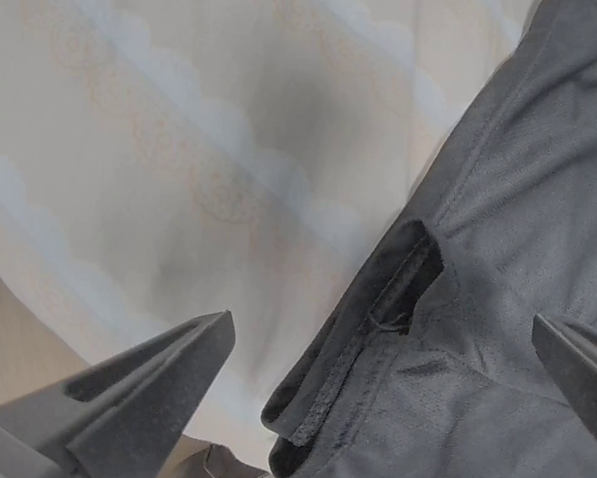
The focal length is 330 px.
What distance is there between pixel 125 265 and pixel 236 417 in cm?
7.4

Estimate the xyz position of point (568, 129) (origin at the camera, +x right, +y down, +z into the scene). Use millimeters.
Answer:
(140, -52, 127)

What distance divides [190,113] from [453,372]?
14.8 cm

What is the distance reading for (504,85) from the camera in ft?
0.404

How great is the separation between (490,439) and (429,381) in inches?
2.20

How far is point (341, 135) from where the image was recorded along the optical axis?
0.410 feet

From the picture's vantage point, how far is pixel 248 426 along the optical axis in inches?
5.36

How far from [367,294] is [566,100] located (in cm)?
14.8

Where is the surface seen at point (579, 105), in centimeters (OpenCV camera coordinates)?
(15.5, -6.9, 12.8)

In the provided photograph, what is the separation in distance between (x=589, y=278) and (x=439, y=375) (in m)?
0.105

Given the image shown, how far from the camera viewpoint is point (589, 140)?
12.8 centimetres

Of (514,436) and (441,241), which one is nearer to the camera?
(441,241)

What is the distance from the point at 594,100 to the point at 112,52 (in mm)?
251

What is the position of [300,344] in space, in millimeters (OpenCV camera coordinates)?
(0, 41, 131)

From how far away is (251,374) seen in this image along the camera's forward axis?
13.1 cm

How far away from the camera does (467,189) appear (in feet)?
0.404

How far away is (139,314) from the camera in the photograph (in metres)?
0.123

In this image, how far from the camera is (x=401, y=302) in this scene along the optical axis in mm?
124

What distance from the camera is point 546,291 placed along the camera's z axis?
133mm

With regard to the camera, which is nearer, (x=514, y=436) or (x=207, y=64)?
(x=207, y=64)
